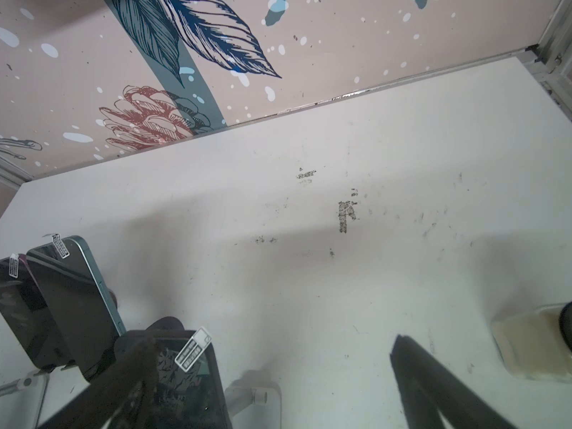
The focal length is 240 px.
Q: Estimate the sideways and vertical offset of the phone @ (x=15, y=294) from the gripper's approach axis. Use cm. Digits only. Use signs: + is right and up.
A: -31.8, -12.5
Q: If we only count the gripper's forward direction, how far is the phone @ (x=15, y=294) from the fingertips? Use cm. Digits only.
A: 15.4
